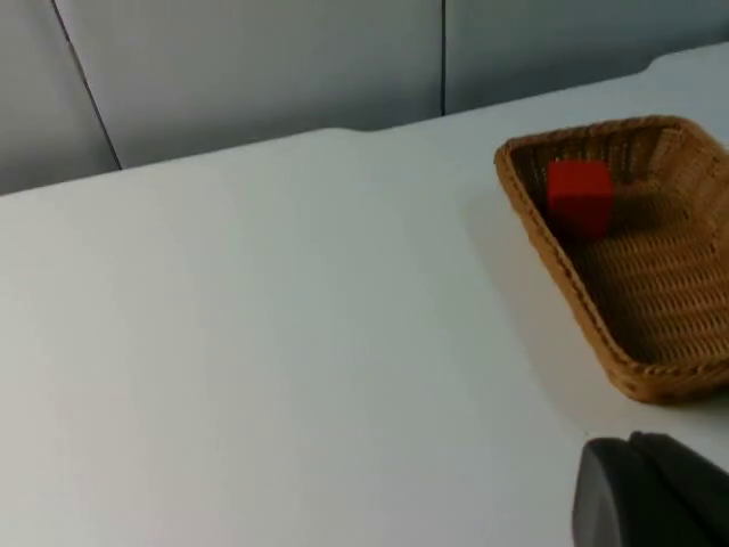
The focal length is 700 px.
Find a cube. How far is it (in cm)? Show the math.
Pixel: (580, 197)
Edge pixels: (580, 161), (580, 238)
Span in pixels = 238 − 161 = 77 px
Physical span ≈ 6.8 cm
Depth = focal length × physical span ÷ span in pixels = 700 × 6.8 ÷ 77 = 61.8 cm
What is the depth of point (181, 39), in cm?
72.4
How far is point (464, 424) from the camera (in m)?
0.498
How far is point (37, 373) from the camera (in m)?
0.563
